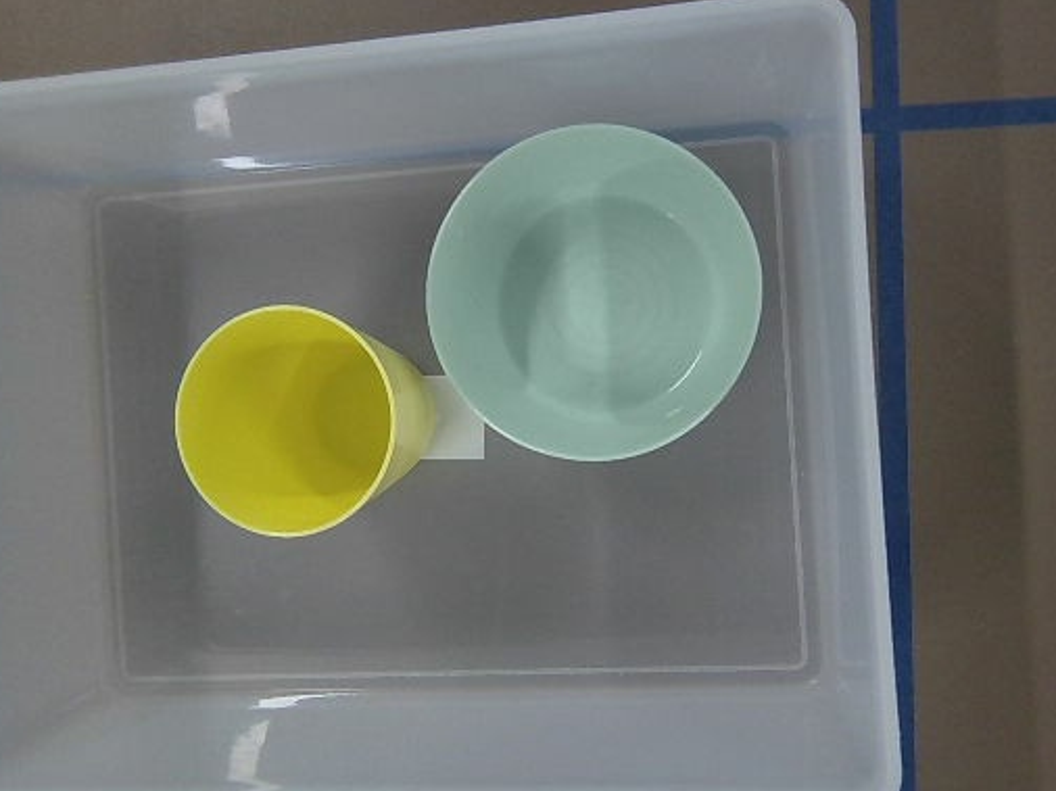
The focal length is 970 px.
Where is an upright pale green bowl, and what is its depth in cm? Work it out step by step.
Location: (595, 291)
Endpoints: (553, 456), (635, 130)
Apparent span = √((635 − 553)² + (456 − 130)²) = 336 px
Real span ≈ 12.0 cm
Distance from the camera = focal length × real span ÷ apparent span = 970 × 12.0 ÷ 336 = 34.6 cm
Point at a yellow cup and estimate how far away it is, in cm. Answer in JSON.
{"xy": [289, 422], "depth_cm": 38.1}
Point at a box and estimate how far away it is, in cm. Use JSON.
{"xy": [854, 414], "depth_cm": 29.5}
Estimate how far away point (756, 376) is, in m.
0.38
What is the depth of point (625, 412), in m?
0.38
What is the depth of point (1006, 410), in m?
0.37
